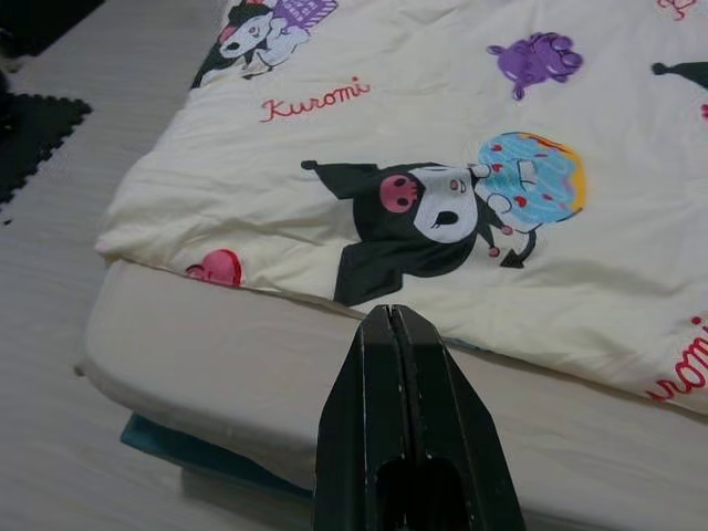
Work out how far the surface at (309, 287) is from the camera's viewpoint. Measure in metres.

0.443 m.

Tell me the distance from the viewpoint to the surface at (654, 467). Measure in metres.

0.349 m.

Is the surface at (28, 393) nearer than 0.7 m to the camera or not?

No.

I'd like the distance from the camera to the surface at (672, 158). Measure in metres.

0.455 m.

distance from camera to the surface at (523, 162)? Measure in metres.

0.465 m.

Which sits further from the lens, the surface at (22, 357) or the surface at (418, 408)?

The surface at (22, 357).

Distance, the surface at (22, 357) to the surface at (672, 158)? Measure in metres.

1.099 m.

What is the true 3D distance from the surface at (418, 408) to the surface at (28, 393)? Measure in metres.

1.036 m.

